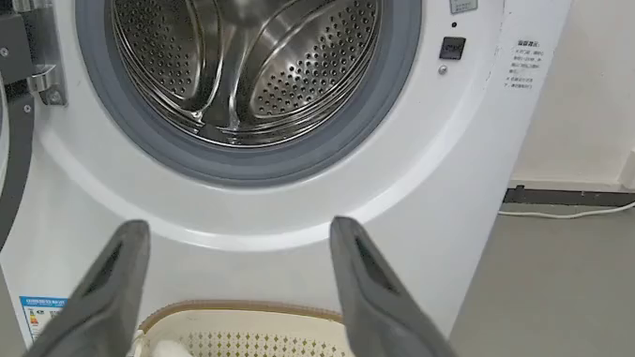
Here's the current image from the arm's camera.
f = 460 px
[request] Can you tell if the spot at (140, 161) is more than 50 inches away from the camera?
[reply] No.
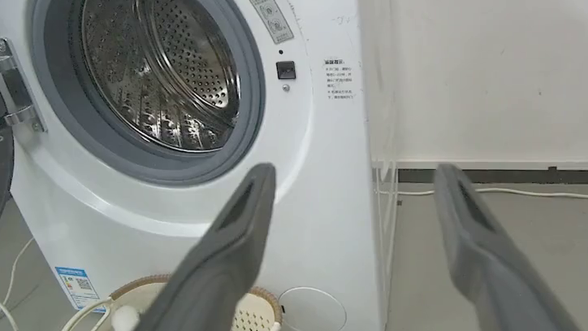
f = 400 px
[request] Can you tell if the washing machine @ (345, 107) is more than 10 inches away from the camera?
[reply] Yes.
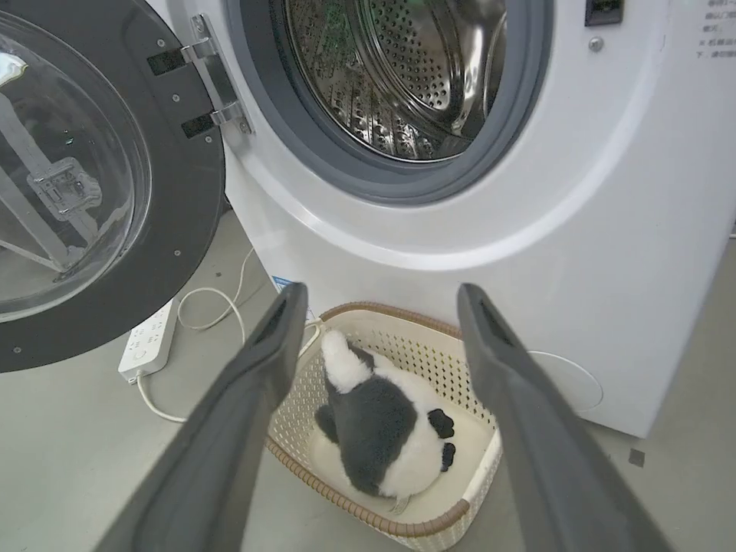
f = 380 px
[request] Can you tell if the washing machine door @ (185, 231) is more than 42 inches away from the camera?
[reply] No.
